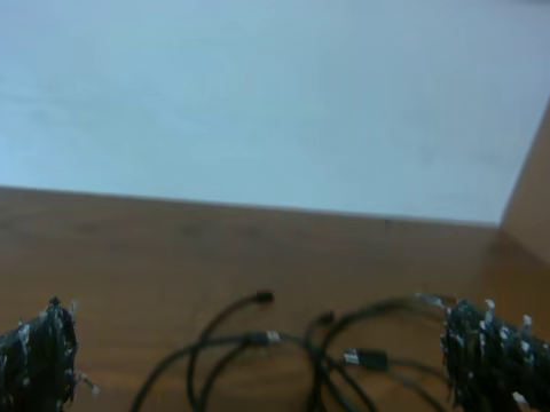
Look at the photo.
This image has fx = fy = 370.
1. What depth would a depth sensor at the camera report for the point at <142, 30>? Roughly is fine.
About 492 millimetres from the camera.
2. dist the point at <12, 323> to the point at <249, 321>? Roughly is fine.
Somewhere around 223 millimetres.
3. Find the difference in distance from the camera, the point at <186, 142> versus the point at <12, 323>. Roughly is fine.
Looks like 235 millimetres.
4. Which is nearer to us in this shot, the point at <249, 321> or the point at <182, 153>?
The point at <249, 321> is in front.
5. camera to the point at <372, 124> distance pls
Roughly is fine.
I'd say 585 millimetres.
